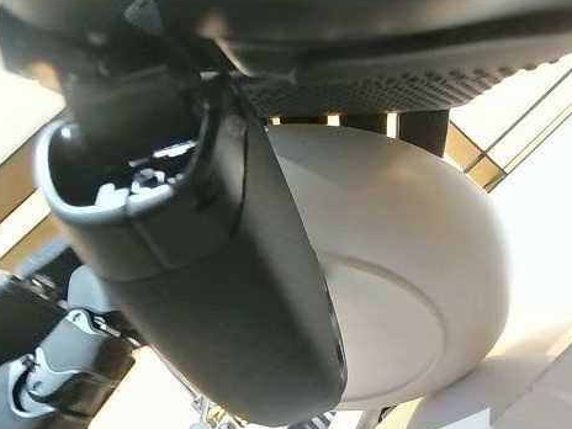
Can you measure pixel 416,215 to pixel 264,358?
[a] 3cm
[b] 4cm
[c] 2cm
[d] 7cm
d
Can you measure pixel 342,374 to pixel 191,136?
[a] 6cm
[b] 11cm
a
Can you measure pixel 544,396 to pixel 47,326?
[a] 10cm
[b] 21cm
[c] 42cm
b
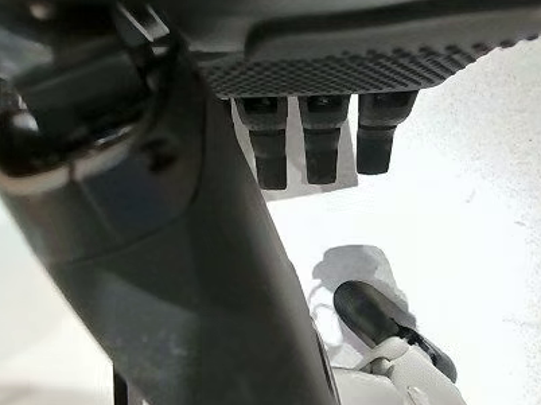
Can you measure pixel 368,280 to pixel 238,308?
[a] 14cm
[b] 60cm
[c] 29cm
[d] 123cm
b
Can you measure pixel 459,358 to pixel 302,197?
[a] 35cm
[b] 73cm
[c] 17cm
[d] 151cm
a
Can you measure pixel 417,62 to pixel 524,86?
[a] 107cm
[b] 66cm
b
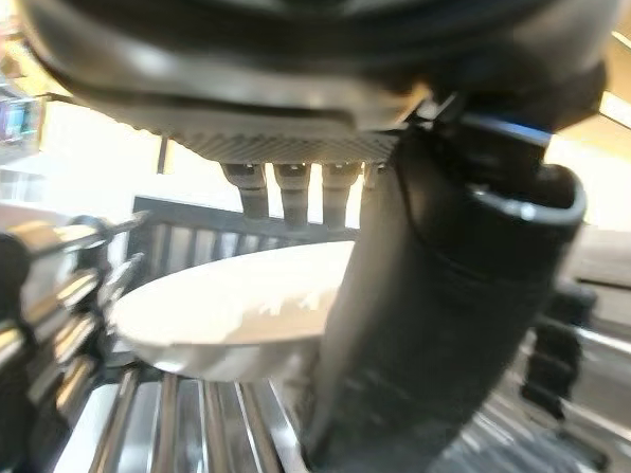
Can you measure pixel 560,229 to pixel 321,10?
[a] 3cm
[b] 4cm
b
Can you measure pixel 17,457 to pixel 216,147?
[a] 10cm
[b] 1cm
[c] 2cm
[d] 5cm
a
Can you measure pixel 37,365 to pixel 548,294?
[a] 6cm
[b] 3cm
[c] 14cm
c
